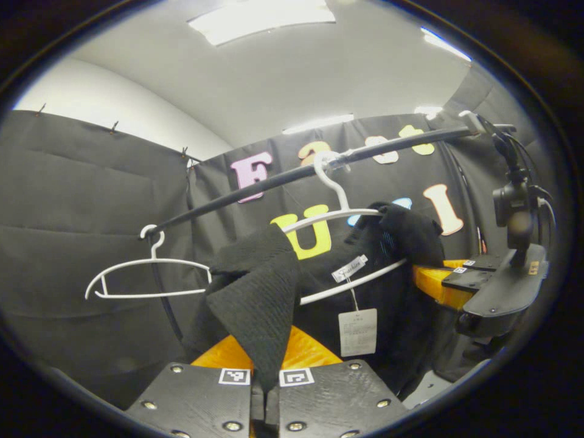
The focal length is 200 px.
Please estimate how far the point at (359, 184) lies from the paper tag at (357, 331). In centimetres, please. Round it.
88
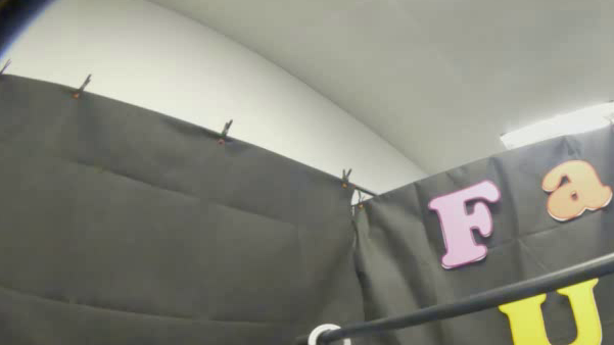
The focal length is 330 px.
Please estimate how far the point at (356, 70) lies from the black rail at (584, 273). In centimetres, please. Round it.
238
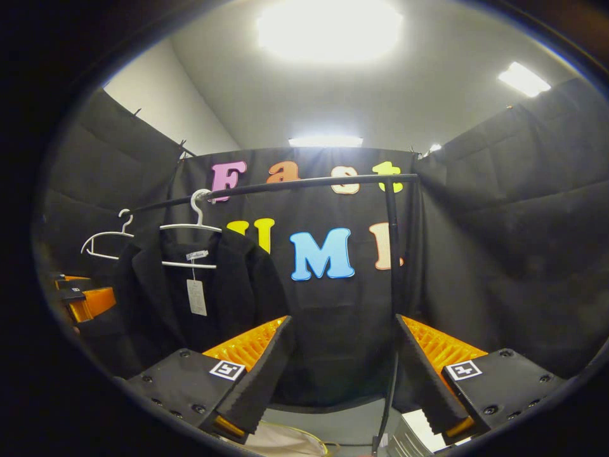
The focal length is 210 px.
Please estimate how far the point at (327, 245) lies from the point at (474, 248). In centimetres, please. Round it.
76
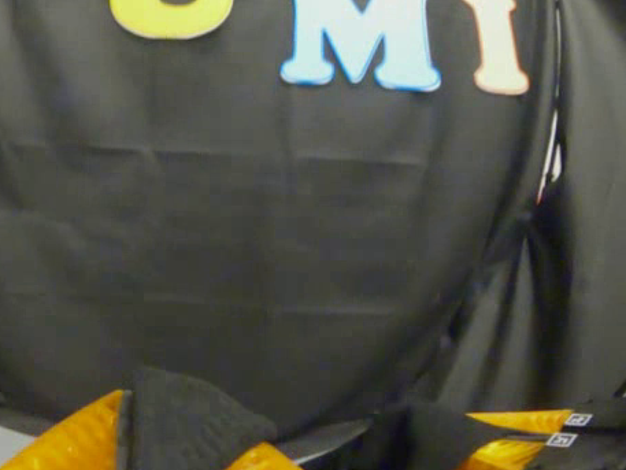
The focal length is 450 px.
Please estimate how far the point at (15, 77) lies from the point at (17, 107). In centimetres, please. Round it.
7
